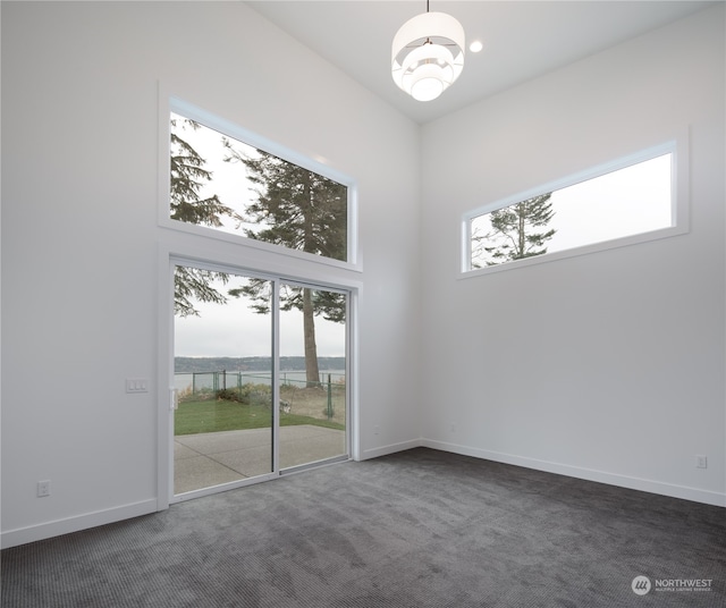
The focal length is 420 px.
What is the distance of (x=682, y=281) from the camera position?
390 cm

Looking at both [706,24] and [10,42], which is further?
[706,24]

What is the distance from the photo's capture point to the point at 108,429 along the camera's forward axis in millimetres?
3209

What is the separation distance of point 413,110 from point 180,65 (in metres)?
3.23

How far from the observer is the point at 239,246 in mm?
4137

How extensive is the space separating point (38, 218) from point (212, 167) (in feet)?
5.21

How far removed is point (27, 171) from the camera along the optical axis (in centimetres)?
296

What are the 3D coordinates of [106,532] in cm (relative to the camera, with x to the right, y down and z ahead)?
(-183, 163, 301)

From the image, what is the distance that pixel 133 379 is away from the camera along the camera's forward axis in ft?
11.0

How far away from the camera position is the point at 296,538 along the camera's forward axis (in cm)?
296

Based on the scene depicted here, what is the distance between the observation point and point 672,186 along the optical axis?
4.09 m

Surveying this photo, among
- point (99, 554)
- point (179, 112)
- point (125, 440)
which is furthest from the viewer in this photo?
point (179, 112)

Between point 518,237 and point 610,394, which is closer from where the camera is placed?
point 610,394

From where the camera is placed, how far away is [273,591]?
2320mm

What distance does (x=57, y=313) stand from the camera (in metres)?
3.03

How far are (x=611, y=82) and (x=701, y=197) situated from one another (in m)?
1.59

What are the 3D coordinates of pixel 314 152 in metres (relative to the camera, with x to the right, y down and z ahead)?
(-0.55, -1.74, 4.85)

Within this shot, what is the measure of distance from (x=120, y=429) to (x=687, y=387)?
4.85 m

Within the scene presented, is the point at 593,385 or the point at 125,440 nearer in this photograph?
the point at 125,440

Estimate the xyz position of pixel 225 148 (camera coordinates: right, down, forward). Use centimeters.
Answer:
(-138, -156, 424)

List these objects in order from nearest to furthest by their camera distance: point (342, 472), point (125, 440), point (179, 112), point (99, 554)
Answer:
1. point (99, 554)
2. point (125, 440)
3. point (179, 112)
4. point (342, 472)

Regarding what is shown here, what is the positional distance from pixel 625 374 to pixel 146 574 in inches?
170

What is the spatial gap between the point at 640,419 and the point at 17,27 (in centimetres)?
601
